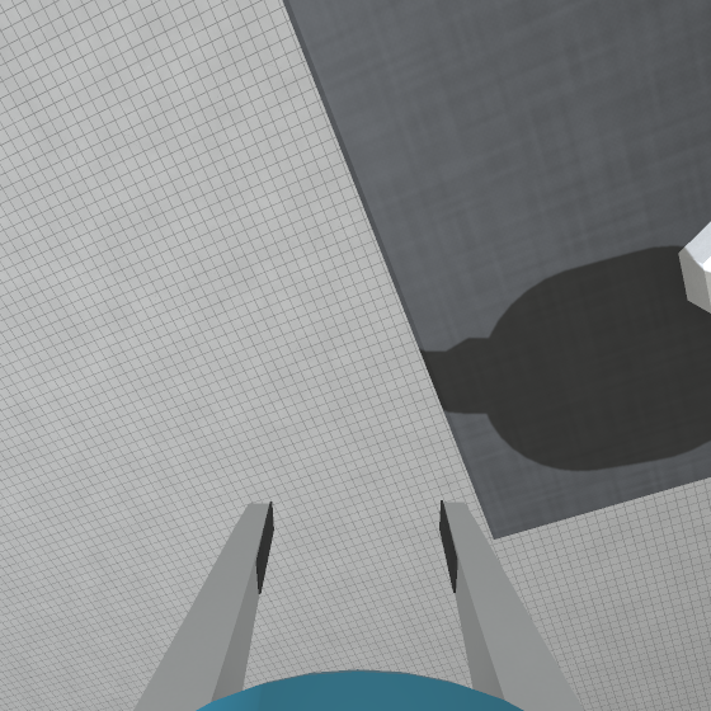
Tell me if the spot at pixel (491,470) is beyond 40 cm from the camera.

No

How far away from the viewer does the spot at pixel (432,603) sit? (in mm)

1303 mm

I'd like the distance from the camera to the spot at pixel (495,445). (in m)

0.235 m

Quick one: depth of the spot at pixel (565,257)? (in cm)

20.5 cm

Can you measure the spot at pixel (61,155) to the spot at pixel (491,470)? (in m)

0.992 m

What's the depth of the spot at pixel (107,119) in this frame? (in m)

0.943 m

